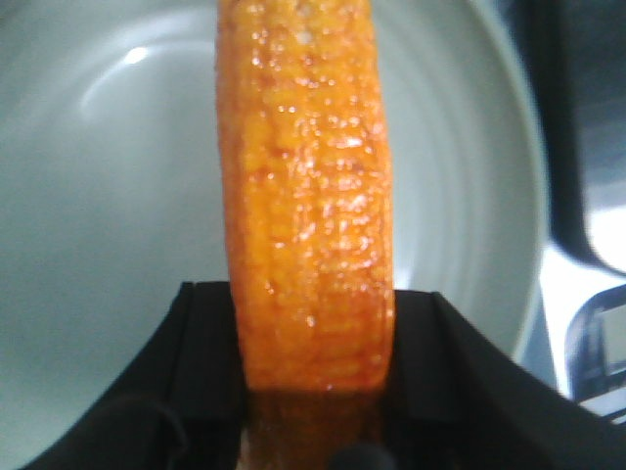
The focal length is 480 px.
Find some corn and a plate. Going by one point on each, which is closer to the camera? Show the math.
Corn: at (308, 196), depth: about 8.2 cm
Plate: at (109, 187), depth: about 14.4 cm
Depths: 8.2 < 14.4
Closer: corn
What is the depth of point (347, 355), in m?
0.09
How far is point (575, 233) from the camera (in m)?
0.14
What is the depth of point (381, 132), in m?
0.09
